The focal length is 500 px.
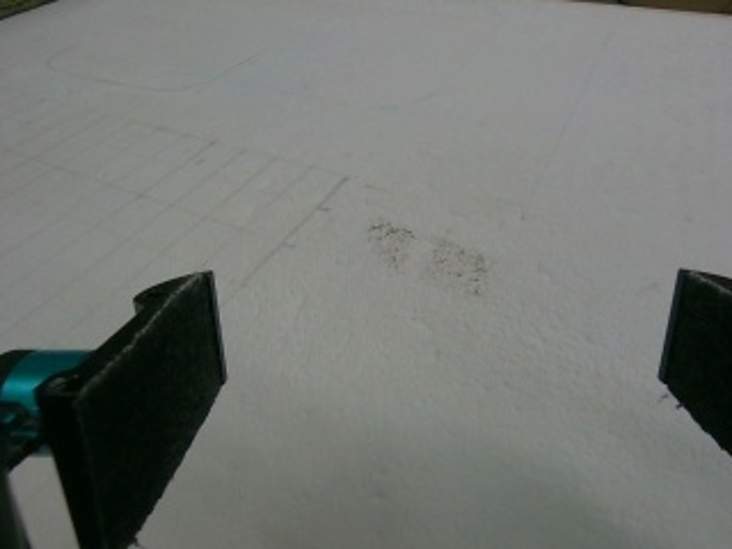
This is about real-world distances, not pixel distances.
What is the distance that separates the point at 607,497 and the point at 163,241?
0.17 meters

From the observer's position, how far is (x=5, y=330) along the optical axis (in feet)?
0.56

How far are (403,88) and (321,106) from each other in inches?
1.87

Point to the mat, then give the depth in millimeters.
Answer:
(454, 138), 233 millimeters

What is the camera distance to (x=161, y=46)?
35.7cm

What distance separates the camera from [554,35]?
1.030ft

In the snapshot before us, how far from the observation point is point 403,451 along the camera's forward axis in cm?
12.6

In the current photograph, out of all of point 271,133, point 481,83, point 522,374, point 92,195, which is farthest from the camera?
point 481,83

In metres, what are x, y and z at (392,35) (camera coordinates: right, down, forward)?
(0.018, -0.162, 0.336)

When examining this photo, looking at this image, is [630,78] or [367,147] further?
[630,78]

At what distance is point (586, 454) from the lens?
4.76 inches

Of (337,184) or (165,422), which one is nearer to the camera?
(165,422)

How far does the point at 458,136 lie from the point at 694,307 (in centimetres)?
16.8

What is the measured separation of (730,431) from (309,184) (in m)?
0.17

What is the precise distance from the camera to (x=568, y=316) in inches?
5.99

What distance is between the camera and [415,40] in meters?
0.33

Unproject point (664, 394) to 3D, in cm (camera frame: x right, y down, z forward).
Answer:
(8.1, 3.3, 13.0)

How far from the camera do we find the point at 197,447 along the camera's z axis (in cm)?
13.3
